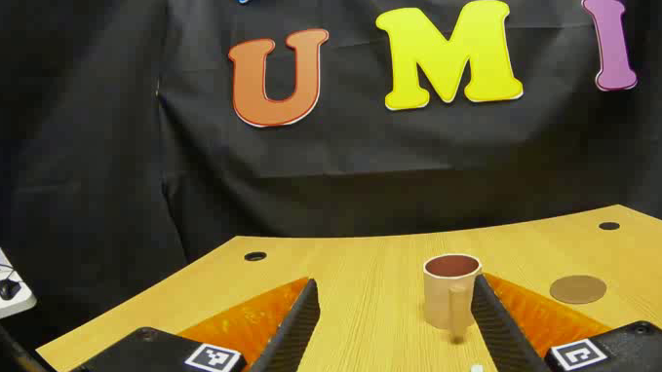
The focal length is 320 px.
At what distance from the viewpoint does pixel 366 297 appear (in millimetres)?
452

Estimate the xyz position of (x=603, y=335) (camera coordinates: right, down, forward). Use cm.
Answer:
(7.8, 5.8, 5.8)

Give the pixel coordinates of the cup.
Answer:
[450,290]

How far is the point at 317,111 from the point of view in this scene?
75.4 cm

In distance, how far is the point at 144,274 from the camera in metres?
0.758

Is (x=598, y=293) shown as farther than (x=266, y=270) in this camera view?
No

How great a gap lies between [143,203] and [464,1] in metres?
1.061

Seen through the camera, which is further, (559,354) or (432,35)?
(432,35)

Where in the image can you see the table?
[654,254]

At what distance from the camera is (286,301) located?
12.7cm

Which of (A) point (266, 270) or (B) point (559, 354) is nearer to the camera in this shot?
(B) point (559, 354)

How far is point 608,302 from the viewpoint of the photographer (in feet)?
0.861

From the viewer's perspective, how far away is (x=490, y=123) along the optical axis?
25.26 inches

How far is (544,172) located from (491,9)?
19.55 inches

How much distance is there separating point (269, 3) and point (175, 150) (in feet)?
1.805

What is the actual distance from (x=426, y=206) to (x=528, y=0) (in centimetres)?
67.8

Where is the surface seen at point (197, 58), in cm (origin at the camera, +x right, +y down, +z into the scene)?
(-41.5, -40.1, 79.1)

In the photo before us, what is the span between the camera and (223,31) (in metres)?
0.784

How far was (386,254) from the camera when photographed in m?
0.609
